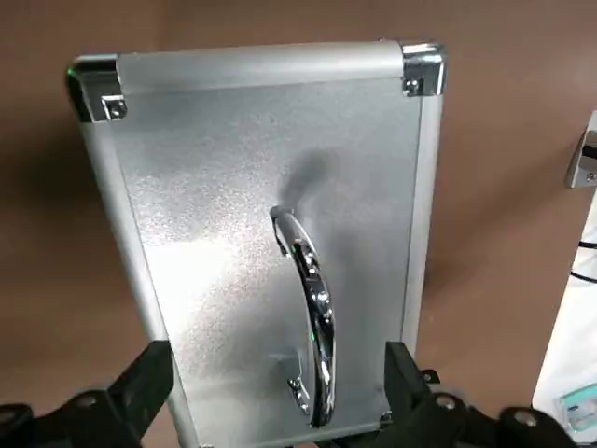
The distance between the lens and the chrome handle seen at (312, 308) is 6 inches.
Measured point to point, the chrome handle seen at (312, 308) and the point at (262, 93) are 3 inches apart.
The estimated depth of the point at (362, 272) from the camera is 7 inches.
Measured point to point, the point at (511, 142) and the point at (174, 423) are 14 inches apart.
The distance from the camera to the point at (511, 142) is 14 inches.
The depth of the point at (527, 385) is 20 inches.
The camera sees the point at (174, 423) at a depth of 8 inches.
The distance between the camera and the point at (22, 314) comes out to 13 inches.
